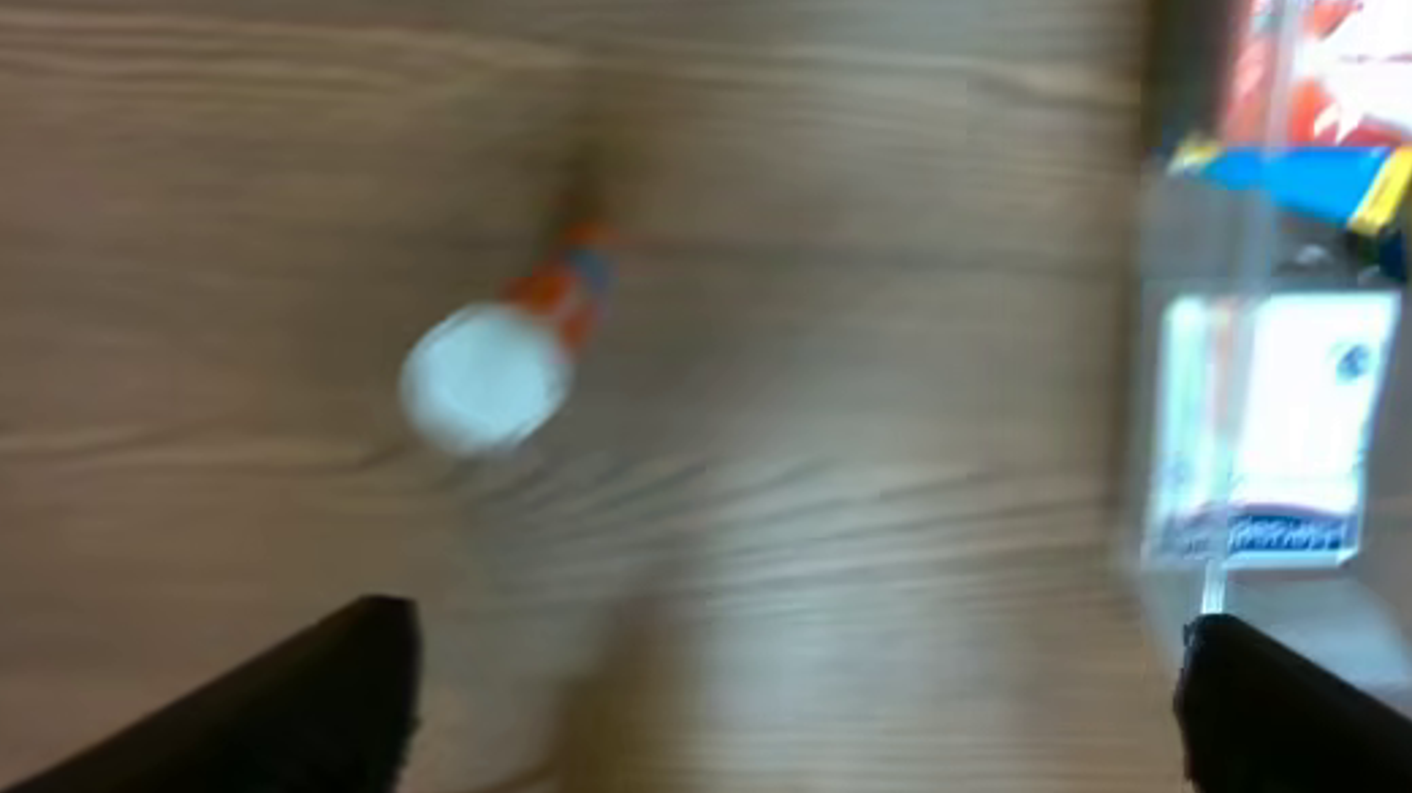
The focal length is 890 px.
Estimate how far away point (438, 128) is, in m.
0.33
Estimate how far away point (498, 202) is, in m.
0.33
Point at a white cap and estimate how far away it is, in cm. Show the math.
Pixel: (487, 362)
Edge pixels: (433, 329), (533, 429)
Apparent size = √((533 - 433)² + (429 - 329)²) = 141 px
Actual size ≈ 3.3 cm
Distance = focal length × actual size / apparent size = 890 × 3.3 / 141 = 20.8 cm
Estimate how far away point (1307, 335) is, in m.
0.31
